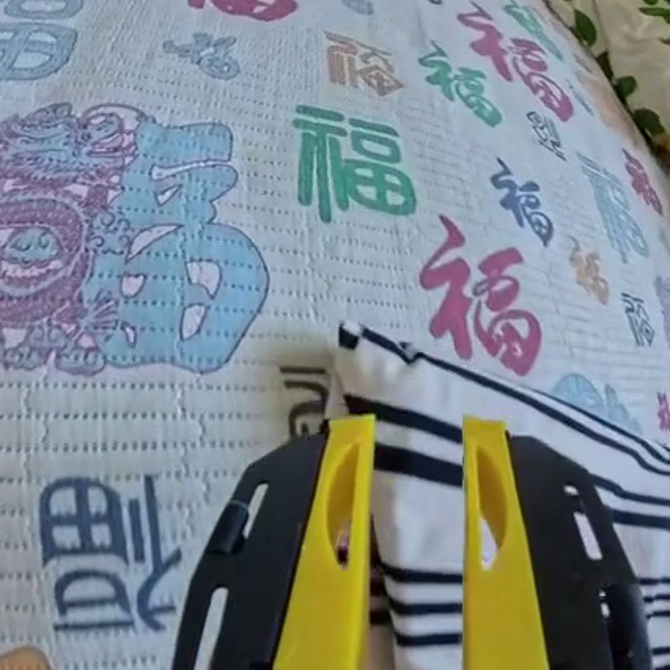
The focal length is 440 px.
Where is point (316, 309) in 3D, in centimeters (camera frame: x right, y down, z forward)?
(-1.2, -1.7, 28.3)

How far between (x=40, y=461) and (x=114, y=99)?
24.2cm

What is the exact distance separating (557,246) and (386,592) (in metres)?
0.389

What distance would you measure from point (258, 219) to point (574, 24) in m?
1.140

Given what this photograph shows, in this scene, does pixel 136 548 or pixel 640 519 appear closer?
pixel 136 548

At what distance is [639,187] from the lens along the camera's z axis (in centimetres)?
66.2

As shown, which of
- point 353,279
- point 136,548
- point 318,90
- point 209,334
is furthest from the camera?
point 318,90

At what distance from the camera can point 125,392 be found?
218mm

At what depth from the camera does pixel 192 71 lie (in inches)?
12.44

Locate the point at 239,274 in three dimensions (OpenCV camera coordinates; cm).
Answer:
(-5.8, -3.7, 26.9)

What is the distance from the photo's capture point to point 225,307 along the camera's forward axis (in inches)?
10.15

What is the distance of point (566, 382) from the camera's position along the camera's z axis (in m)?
0.364

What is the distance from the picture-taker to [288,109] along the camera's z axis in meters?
0.341

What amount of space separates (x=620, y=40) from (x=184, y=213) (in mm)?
1144

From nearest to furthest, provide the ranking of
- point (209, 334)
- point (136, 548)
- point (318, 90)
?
point (136, 548) < point (209, 334) < point (318, 90)

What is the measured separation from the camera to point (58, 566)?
0.573 feet

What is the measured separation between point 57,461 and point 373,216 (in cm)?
26.1

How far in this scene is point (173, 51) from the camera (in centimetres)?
31.7

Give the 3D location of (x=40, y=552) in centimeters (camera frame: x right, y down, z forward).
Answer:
(-14.9, 9.6, 17.4)

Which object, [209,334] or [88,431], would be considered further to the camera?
[209,334]

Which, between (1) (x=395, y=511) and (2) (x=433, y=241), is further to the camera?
(2) (x=433, y=241)

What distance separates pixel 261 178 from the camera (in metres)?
0.306

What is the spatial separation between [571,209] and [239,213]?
0.401 meters
